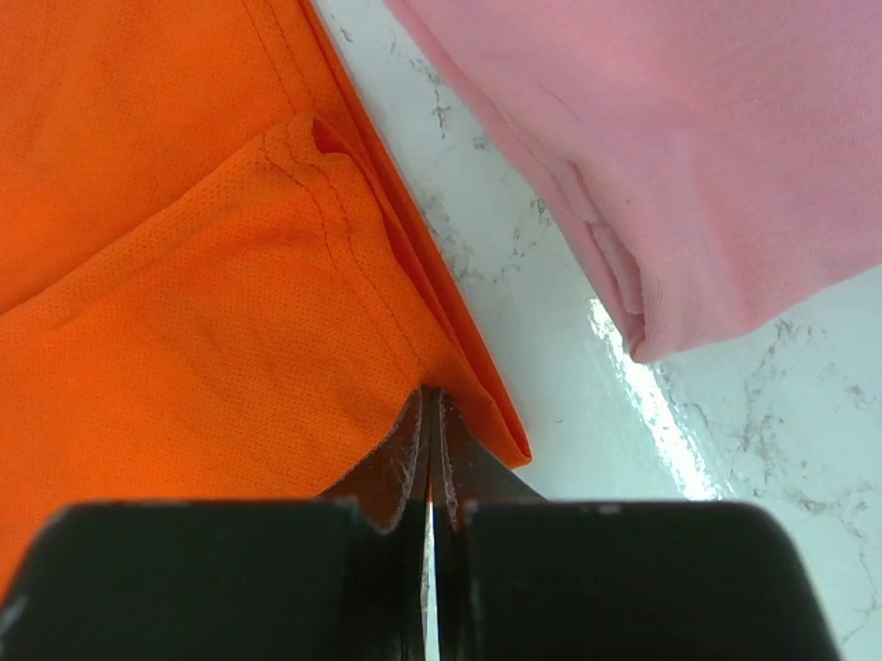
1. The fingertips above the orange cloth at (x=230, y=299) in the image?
no
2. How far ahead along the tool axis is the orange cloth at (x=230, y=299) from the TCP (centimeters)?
2.9
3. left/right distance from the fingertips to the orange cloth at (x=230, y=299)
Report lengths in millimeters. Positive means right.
-59
